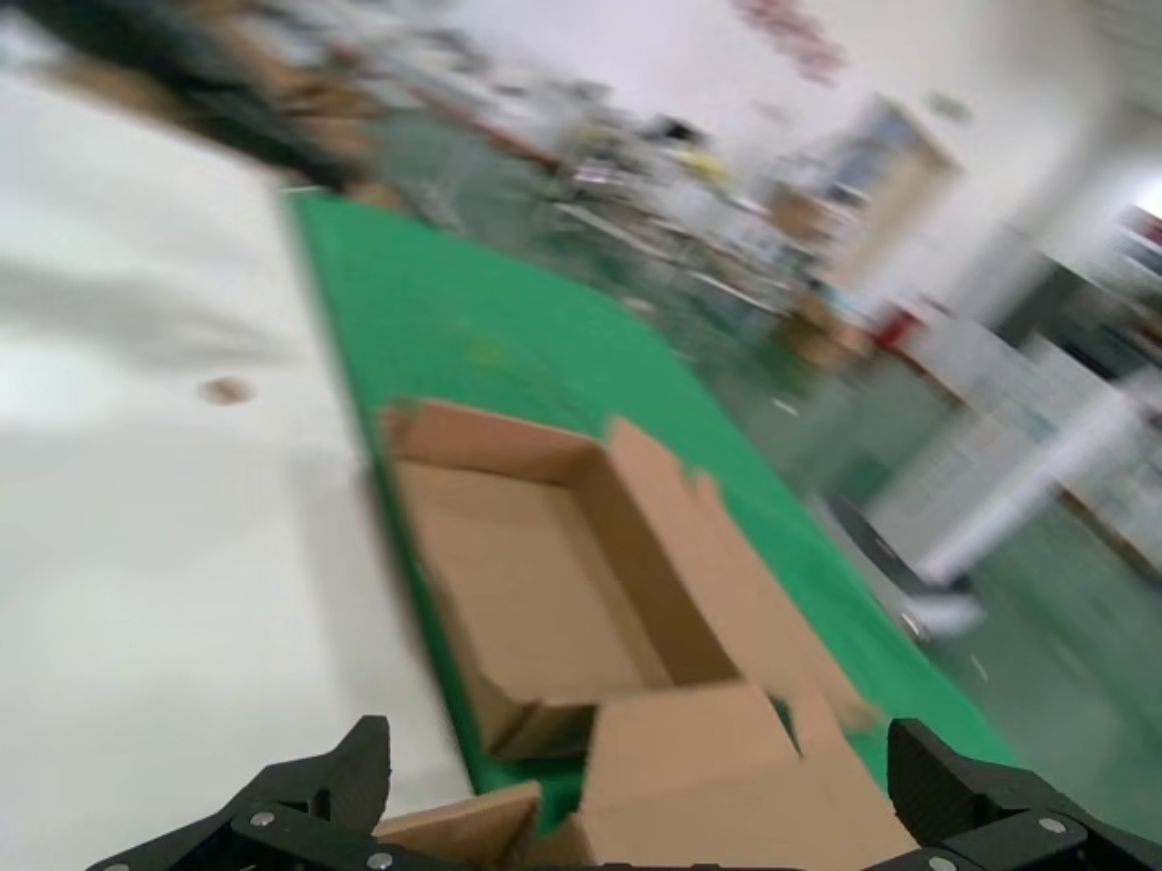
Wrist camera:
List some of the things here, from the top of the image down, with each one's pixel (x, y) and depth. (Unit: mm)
1. green mat: [413, 309], 730 mm
2. red object: [897, 327], 6721 mm
3. white machine: [1030, 421], 2214 mm
4. open cardboard box: [569, 574], 539 mm
5. open cardboard box: [714, 775], 384 mm
6. open cardboard box: [491, 831], 310 mm

